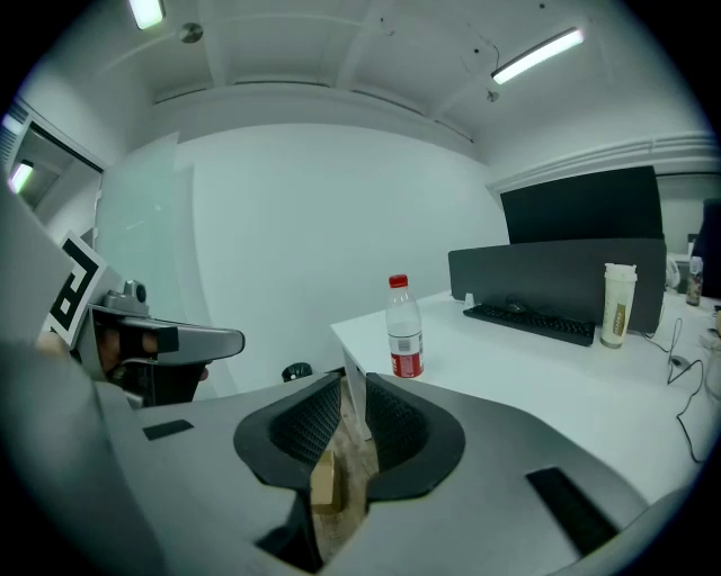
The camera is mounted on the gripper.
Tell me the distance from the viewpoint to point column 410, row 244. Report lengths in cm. 172 cm from the camera.
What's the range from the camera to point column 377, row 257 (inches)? 63 in or so.
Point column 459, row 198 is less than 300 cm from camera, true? Yes.
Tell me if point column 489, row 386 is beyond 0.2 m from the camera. Yes.
